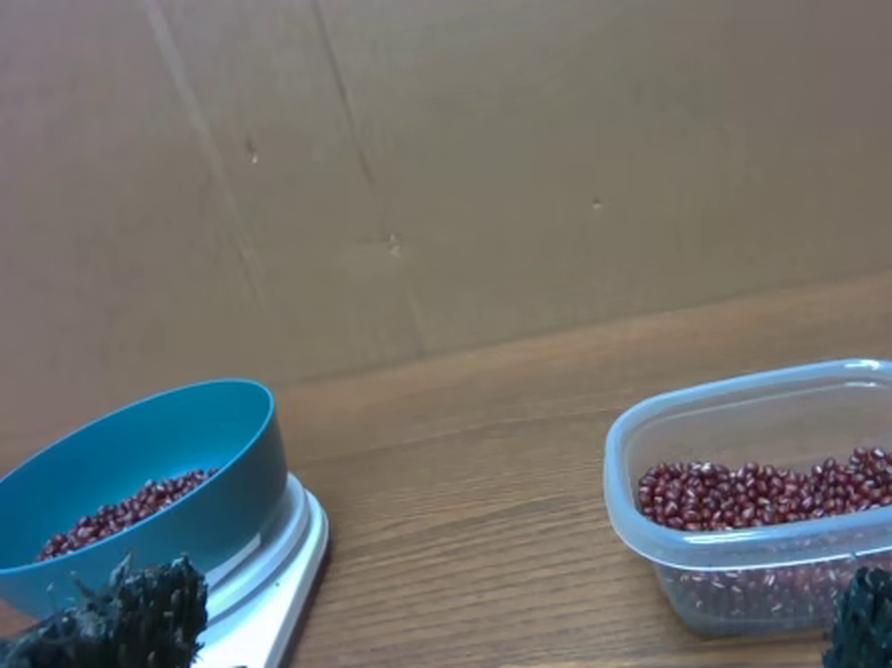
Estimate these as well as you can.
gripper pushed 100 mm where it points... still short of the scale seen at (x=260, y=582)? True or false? True
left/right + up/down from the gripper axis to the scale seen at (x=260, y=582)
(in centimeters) left 14.5, then down 18.5
